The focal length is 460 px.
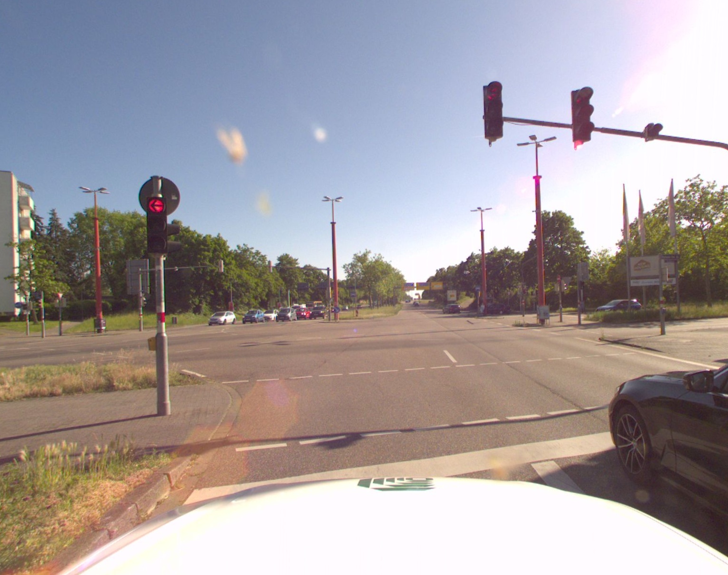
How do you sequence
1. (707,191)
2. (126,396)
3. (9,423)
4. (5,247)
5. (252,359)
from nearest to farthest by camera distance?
(9,423) → (126,396) → (252,359) → (707,191) → (5,247)

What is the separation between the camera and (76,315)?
195ft

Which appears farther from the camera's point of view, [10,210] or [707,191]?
[10,210]

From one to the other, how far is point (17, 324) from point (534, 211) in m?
54.0

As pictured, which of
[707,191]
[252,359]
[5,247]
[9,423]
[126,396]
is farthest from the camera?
[5,247]

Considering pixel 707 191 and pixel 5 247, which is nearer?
pixel 707 191

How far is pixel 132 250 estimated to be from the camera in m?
78.9

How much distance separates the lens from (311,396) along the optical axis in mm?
8000

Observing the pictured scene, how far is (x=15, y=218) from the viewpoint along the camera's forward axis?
6259cm

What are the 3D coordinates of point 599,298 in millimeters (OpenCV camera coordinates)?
(33577, 1583, 63643)

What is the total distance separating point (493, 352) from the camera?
47.1ft

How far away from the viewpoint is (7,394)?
9.06 metres

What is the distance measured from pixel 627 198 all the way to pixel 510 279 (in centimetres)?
4061

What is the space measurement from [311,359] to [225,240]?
58208 millimetres

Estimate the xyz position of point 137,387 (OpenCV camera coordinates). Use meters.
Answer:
(-4.54, 2.00, 9.56)

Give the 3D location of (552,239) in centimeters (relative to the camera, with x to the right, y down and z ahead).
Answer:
(2633, -645, 6277)

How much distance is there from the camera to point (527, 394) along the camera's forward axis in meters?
7.63

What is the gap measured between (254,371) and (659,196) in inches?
1526

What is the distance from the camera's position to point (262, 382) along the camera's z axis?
9.79 meters

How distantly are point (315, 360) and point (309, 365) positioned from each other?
105 centimetres

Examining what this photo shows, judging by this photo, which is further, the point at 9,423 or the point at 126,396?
the point at 126,396

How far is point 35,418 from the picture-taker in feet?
23.4

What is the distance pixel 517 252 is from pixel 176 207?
69.0 m
